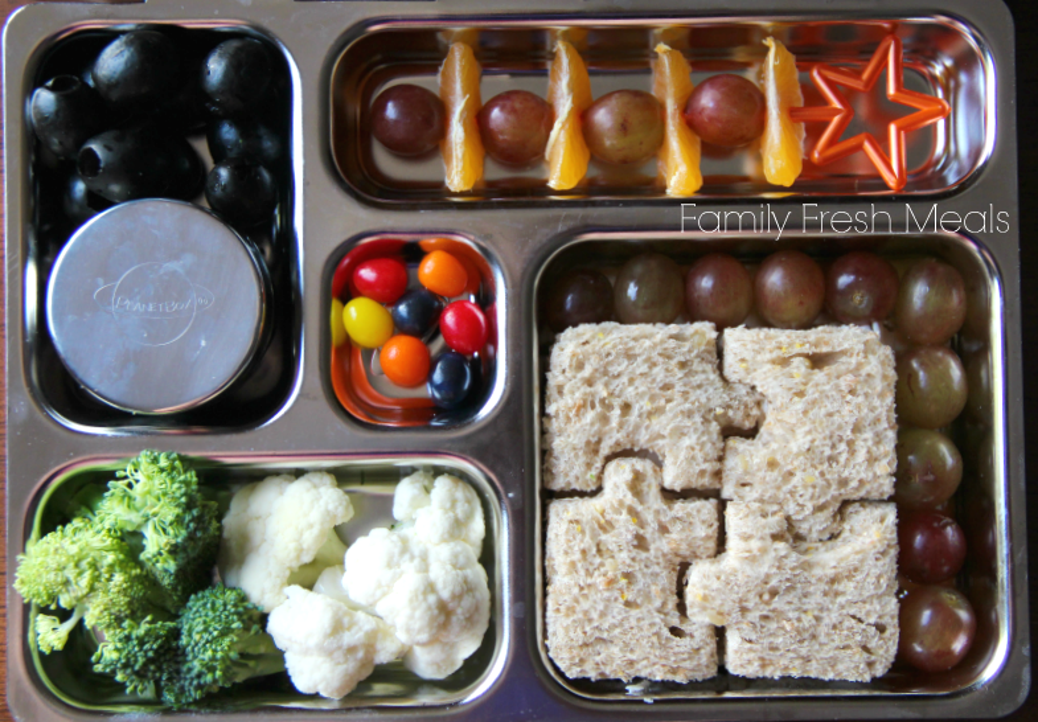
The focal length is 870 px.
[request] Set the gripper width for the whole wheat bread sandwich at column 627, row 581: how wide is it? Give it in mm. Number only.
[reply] 44
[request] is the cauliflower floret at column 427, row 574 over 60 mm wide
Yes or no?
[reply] no
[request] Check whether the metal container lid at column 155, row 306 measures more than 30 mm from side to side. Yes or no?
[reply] yes
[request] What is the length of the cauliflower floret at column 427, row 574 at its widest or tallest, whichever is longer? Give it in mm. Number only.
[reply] 55
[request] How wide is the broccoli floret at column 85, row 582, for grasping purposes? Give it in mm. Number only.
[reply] 37
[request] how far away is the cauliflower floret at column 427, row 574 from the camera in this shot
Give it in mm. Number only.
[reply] 229
